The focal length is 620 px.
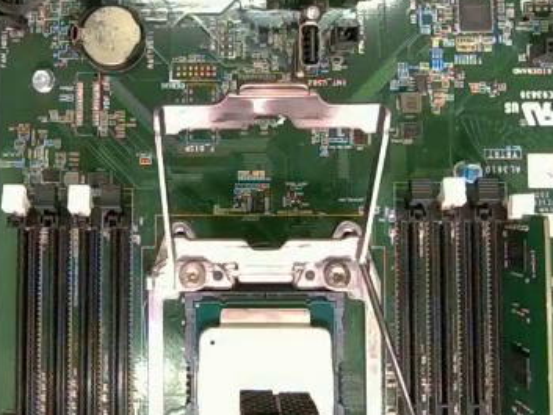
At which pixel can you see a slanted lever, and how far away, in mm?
(398, 375), 201 mm

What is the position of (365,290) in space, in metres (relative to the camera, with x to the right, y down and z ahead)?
(0.028, 0.026, 0.206)

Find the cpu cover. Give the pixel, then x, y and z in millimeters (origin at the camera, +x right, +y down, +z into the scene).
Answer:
(268, 102), at (-2, -27, 157)

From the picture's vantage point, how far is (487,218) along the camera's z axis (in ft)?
0.658

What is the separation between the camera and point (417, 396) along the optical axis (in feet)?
0.683

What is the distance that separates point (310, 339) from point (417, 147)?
0.234 feet

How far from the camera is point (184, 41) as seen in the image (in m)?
0.204

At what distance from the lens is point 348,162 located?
0.683 ft

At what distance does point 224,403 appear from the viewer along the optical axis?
0.649 feet

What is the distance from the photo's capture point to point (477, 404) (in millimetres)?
209

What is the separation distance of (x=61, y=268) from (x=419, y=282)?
0.116 metres

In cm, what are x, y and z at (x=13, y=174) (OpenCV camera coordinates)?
(-8.8, -1.1, 20.1)

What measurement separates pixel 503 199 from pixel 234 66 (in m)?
0.099

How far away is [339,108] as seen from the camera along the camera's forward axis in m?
0.159

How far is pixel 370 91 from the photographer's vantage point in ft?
0.684
